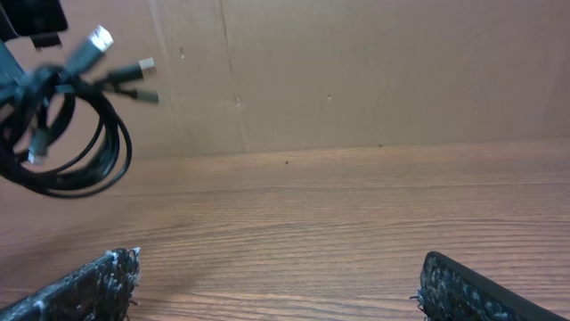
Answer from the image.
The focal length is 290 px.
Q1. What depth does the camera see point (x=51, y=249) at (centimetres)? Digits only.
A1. 41.3

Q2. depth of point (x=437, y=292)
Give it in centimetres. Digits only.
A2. 8.5

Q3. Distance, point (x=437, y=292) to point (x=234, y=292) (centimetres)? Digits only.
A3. 27.0

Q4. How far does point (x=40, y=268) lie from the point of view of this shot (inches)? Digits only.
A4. 14.9

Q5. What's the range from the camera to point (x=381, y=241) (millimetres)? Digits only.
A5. 357

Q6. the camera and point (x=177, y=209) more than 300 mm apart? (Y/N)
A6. Y

